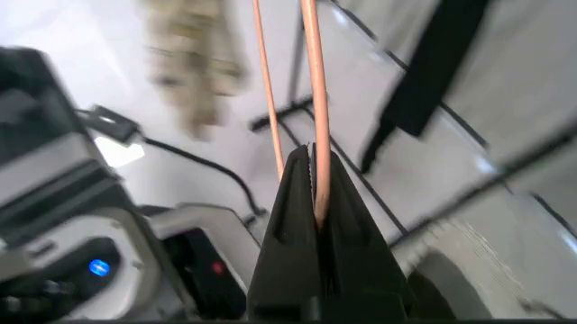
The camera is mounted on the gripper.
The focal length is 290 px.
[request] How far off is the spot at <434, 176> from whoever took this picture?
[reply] ~125 centimeters
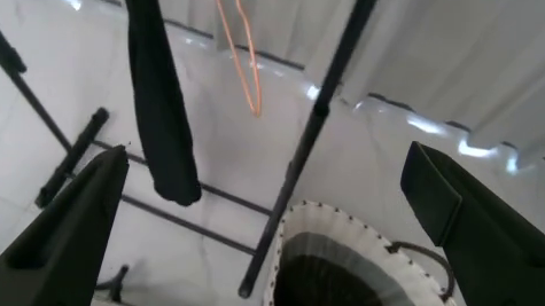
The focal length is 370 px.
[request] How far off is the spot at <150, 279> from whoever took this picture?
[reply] ~110 centimeters
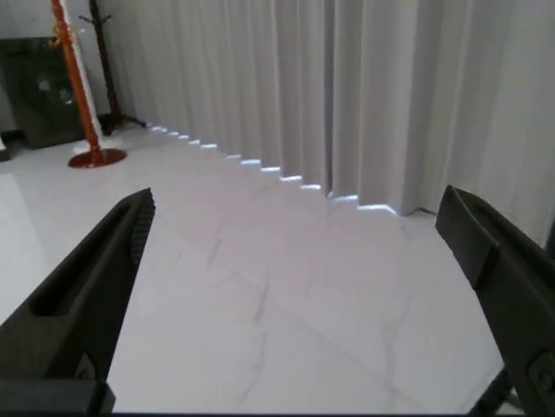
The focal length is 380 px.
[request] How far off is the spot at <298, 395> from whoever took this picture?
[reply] ~91 centimeters
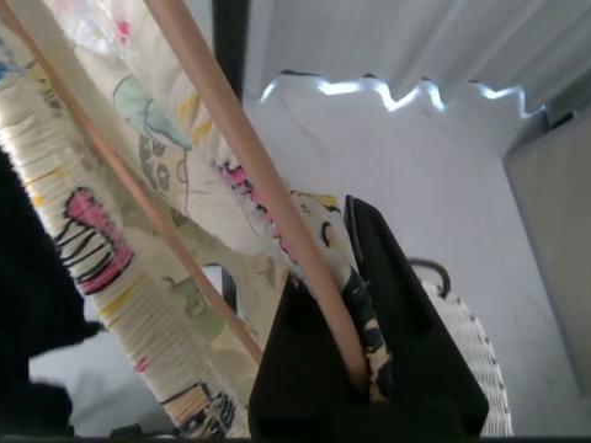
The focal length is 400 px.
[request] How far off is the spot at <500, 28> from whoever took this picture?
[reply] ~112 centimeters
